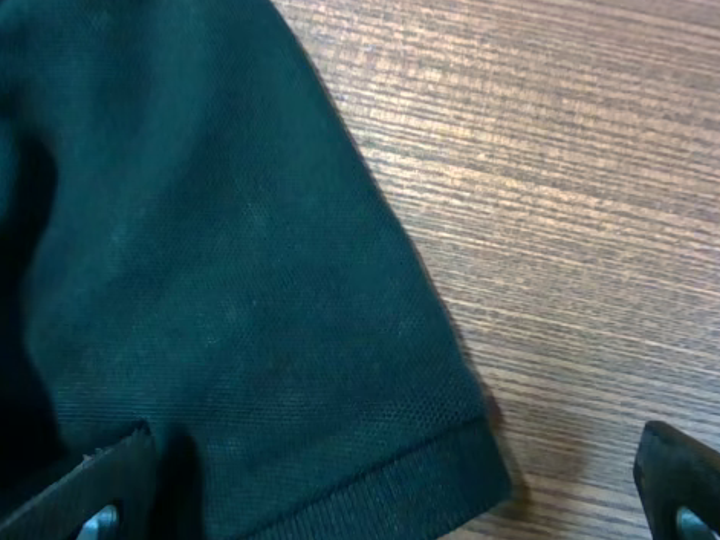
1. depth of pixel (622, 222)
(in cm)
The depth is 12.1 cm.
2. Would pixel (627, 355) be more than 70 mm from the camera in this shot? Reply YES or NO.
YES
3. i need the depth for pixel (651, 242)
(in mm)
I'd say 119 mm.
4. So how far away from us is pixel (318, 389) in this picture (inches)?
It's 4.3 in away.
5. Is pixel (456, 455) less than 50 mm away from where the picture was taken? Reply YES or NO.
NO
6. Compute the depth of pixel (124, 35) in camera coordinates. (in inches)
Somewhere near 5.2 in.
